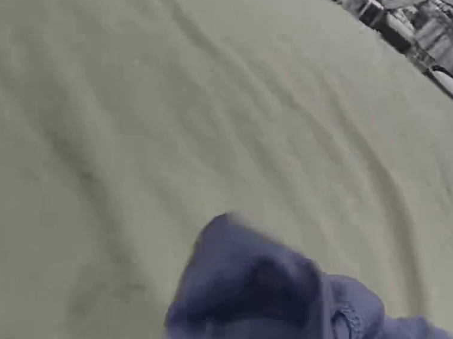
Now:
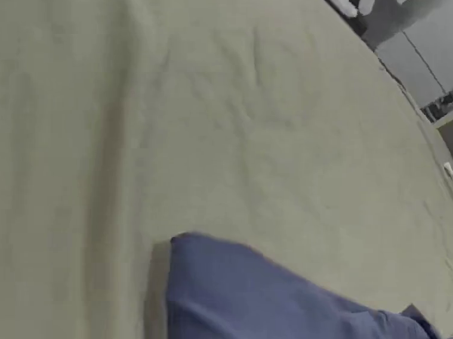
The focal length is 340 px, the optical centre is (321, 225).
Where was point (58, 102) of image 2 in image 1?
[372, 248]
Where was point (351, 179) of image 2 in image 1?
out of view
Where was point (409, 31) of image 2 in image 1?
out of view
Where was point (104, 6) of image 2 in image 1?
[363, 164]
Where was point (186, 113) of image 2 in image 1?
[430, 249]
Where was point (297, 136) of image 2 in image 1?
out of view
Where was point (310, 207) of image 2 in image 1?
out of view
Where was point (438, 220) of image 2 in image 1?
out of view
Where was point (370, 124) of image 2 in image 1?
out of view
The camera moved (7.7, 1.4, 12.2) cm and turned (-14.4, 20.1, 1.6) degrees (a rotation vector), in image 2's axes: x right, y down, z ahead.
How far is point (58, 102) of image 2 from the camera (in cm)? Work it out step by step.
Same point in image 1: (372, 248)
Lens distortion: too large to triangulate
Depth by eye ≈ 12.7 cm
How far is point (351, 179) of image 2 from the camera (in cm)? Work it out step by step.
Same point in image 1: out of view, so can't triangulate
Depth by eye ≈ 37.0 cm
